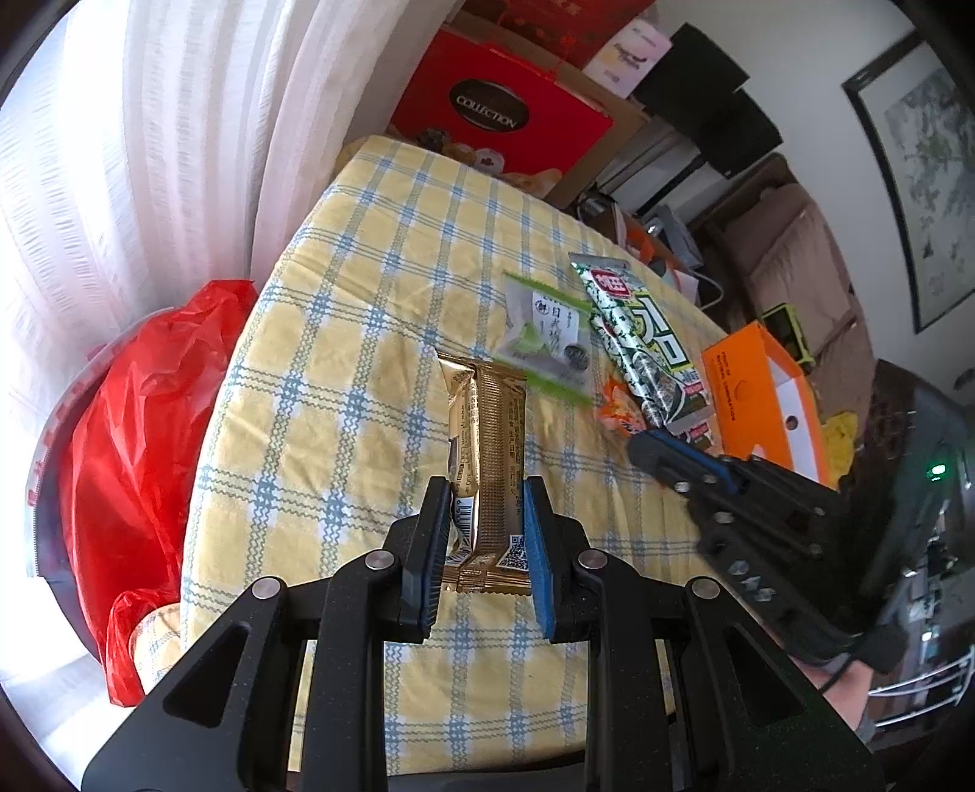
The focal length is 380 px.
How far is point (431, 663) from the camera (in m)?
0.126
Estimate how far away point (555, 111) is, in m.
0.411
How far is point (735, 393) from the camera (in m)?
0.304
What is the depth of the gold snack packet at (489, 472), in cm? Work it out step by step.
True span ≈ 2.4 cm
Edges: (448, 474), (523, 472)
Span in the image = √((523 - 448)² + (474 - 472)²) = 75 px
Depth = focal length · true span / span in the image = 380 · 2.4 / 75 = 12.2 cm
